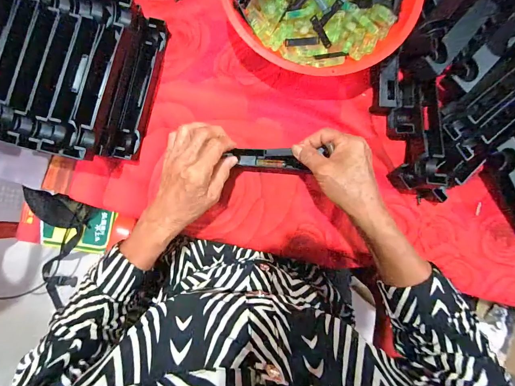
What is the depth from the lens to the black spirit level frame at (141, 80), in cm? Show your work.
Opposite edges: (156, 19), (120, 159)
Physical size across the view ≈ 19.8 cm
Size in pixels = √((156 − 120)² + (159 − 19)²) = 145 px
Focal length ≈ 280 px
Distance from the camera = focal length × physical size ÷ size in pixels = 280 × 19.8 ÷ 145 = 38.2 cm
